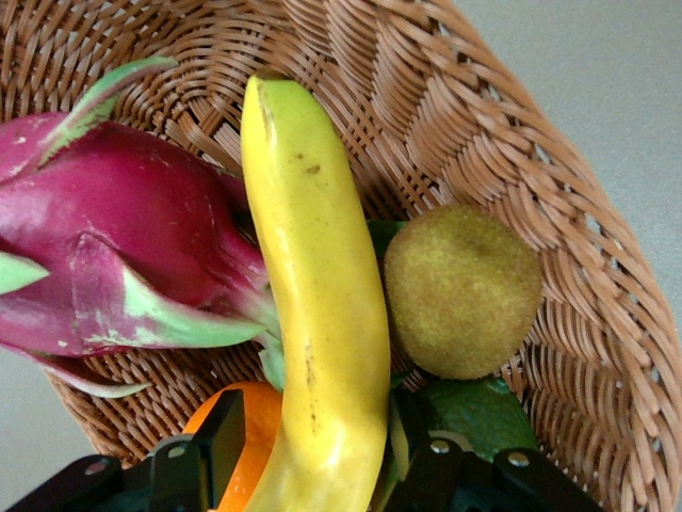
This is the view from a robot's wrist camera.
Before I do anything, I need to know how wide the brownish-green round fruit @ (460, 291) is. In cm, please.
5.1cm
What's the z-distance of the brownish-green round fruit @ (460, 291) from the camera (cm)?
12.9cm
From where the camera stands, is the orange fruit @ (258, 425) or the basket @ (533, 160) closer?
The basket
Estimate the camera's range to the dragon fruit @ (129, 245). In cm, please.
13.7cm
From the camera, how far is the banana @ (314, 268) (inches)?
5.1in
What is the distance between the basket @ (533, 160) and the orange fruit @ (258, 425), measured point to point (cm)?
14.5cm
